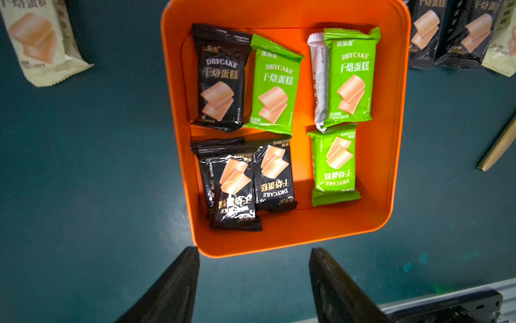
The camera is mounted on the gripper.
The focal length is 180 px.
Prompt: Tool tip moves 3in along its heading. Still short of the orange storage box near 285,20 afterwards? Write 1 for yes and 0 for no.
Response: 1

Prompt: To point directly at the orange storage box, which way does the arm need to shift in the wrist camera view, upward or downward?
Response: Up.

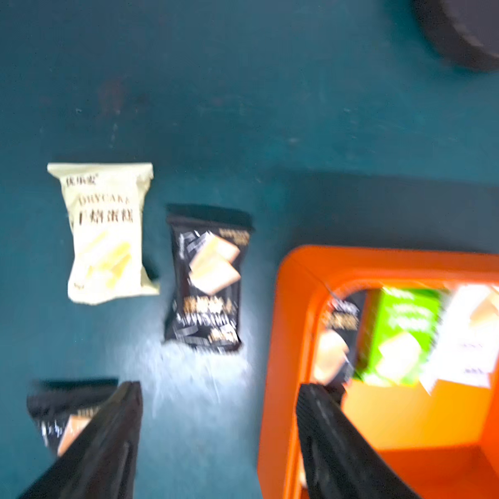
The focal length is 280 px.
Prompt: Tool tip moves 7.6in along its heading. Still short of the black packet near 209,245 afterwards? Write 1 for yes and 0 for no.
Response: 0

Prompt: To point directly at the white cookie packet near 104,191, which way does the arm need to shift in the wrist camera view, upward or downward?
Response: Up.

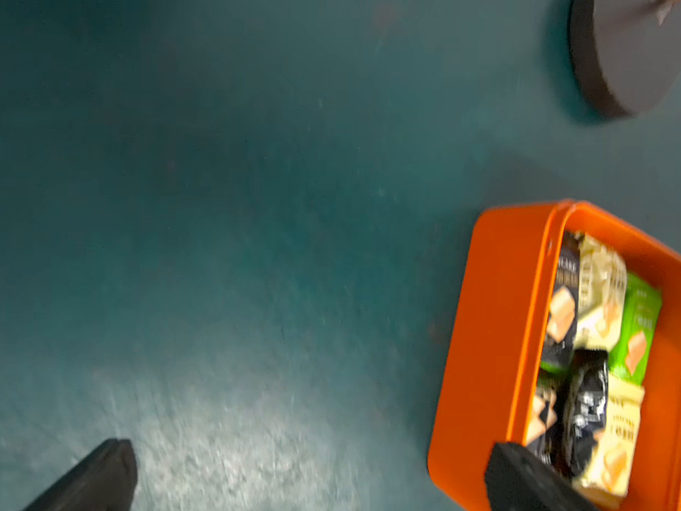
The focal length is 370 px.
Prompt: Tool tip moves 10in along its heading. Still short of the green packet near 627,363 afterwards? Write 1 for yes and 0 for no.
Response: 0

